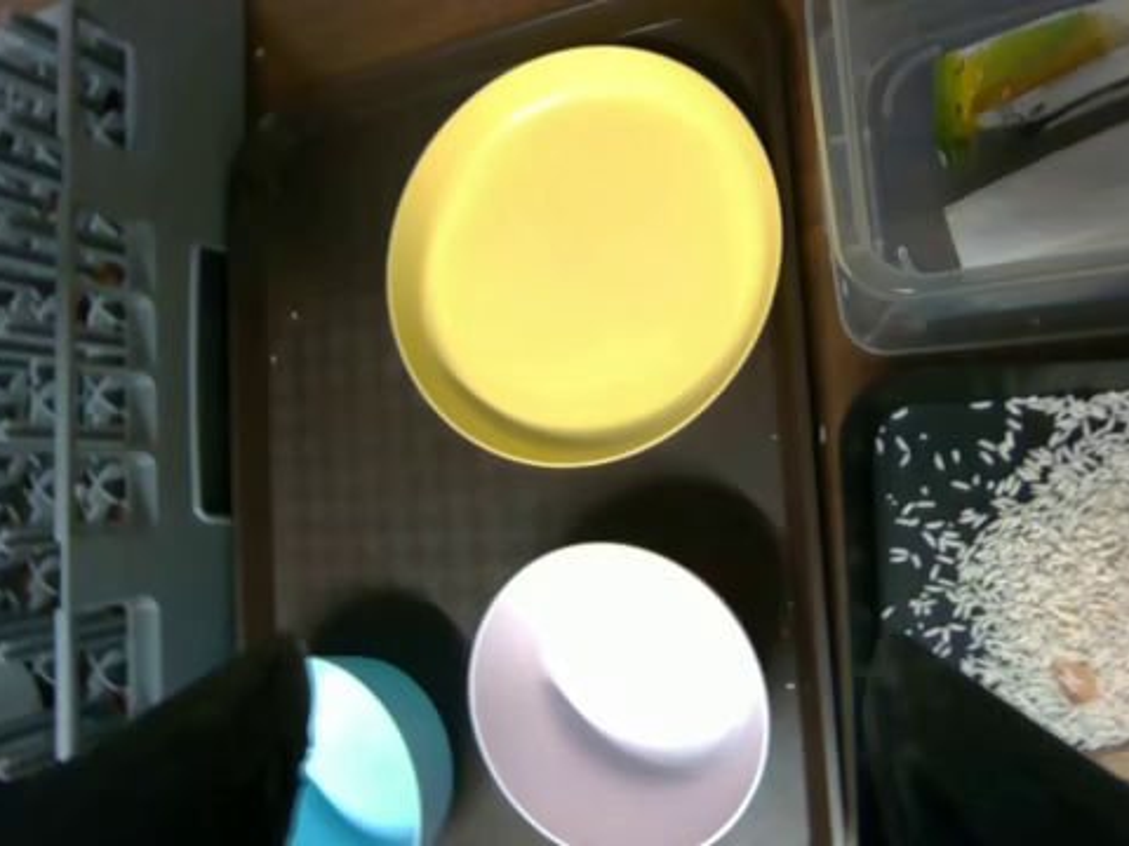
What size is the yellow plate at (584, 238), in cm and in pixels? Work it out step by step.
Physical size ≈ 18.5 cm
Edge pixels: (584, 48), (584, 464)
Size in pixels = 464 − 48 = 416 px
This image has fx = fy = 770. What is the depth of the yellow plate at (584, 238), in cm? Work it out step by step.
Distance from the camera = focal length × physical size ÷ size in pixels = 770 × 18.5 ÷ 416 = 34.2 cm
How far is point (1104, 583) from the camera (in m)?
0.264
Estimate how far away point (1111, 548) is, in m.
0.265
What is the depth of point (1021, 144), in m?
0.269
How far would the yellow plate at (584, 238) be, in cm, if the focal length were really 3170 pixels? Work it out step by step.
Distance from the camera = focal length × physical size ÷ size in pixels = 3170 × 18.5 ÷ 416 = 141.0 cm
